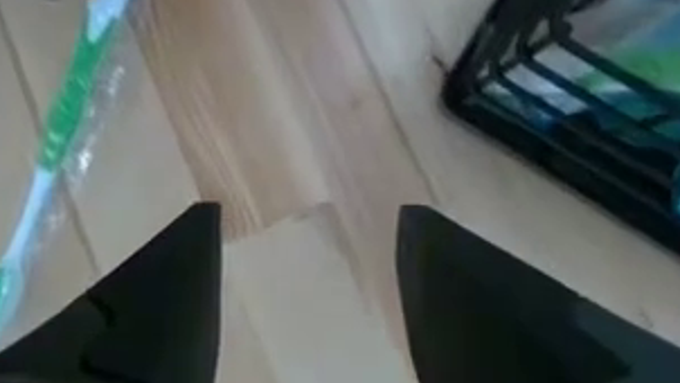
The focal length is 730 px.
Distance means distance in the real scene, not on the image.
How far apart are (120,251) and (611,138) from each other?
16.7cm

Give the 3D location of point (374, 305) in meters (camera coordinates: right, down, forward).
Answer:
(0.011, 0.040, 0.272)

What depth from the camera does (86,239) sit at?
0.849 feet

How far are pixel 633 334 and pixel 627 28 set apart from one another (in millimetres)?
138

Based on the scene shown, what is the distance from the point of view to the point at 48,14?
261 millimetres

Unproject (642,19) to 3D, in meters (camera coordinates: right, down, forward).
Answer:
(0.075, -0.043, 0.189)

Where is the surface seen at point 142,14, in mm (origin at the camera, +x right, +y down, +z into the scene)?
(-75, -67, 266)

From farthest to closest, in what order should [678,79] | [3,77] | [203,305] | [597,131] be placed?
1. [3,77]
2. [597,131]
3. [678,79]
4. [203,305]

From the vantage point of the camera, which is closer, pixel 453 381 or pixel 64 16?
pixel 453 381

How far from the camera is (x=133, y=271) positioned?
0.08 meters

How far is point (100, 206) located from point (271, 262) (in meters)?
0.07

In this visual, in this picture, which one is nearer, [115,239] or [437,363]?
[437,363]

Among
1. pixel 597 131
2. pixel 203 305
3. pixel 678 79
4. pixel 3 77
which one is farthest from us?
pixel 3 77

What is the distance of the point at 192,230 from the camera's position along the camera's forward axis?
9.4 cm

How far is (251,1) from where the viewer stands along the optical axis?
0.892 feet

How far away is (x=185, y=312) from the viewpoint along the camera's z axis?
0.08 metres

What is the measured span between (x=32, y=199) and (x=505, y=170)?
0.17 metres

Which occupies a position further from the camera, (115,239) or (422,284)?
(115,239)

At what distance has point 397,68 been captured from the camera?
0.28m

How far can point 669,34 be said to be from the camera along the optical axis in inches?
7.31

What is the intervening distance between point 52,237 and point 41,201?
1.4 centimetres

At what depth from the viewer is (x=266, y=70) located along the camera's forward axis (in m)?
0.27
